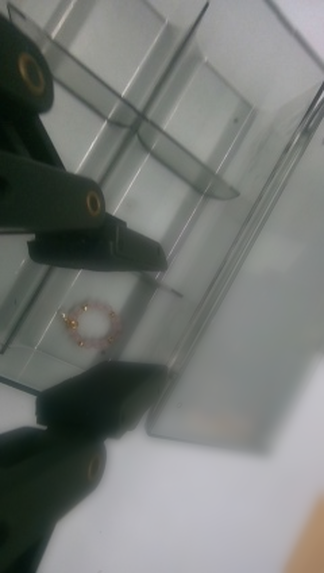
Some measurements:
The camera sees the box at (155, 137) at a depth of 0.14 m.
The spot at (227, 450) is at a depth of 0.20 m.
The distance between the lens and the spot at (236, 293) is 0.18 m.
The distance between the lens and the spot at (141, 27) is 0.14 m.
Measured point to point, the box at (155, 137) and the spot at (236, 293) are 0.10 m apart.
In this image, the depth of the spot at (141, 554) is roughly 0.18 m.
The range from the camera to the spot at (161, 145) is 0.14 m.
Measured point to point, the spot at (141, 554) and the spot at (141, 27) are 0.30 m apart.
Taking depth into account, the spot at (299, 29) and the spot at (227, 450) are 0.27 m apart.
